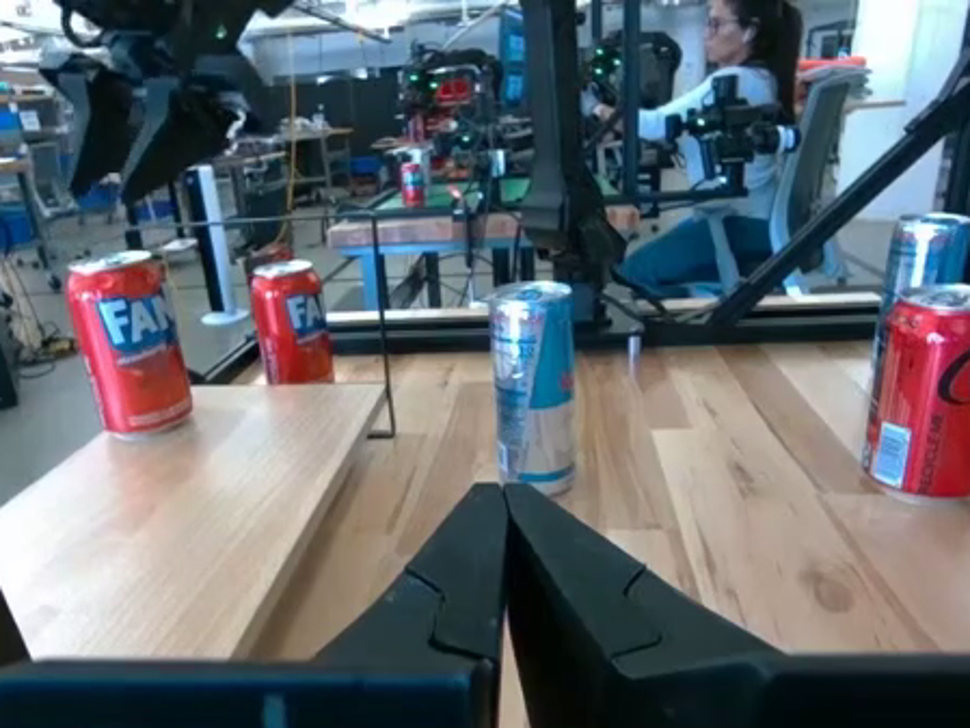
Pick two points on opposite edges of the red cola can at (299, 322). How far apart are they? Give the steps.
True span ≈ 6.2 cm
Edges: (258, 329), (324, 318)
Span in pixels = sqrt((324 - 258)^2 + (329 - 318)^2) = 67 px
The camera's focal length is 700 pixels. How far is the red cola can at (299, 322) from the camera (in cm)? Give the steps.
Distance = focal length * true span / span in pixels = 700 * 6.2 / 67 = 64.8 cm
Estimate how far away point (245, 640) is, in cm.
29.5
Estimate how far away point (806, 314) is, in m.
0.748
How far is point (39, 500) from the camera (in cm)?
42.1
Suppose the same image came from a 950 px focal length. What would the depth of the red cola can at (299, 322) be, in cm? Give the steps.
Distance = focal length * true span / span in pixels = 950 * 6.2 / 67 = 87.9 cm
